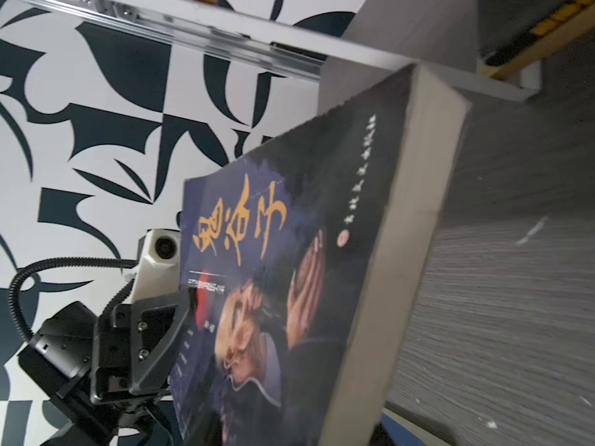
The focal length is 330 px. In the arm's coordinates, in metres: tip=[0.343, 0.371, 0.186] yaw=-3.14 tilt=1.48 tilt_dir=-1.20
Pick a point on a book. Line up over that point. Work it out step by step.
Book: pixel (297, 294)
Going straight down, the gripper lands at: (283, 423)
Error right in the image ≈ 0.023 m
Error up in the image ≈ 0.025 m
Image right, in the arm's axes = (cos(yaw), sin(yaw)) = (cos(-3.14), sin(-3.14)) = (-1.000, -0.002)
Image up, in the arm's axes = (-sin(yaw), cos(yaw)) = (0.002, -1.000)
Move = error right · image right + error up · image up = 0.023 · (-1.000, -0.002) + 0.025 · (0.002, -1.000) = (-0.023, -0.025) m
Target = tip + move = (0.343, 0.371) + (-0.023, -0.025) = (0.320, 0.346) m
Distance to move = √((-0.023)² + (-0.025)²) = 0.034 m
Lined up to begin with (within 0.02 m)? 0.034 ≥ 0.02, so no
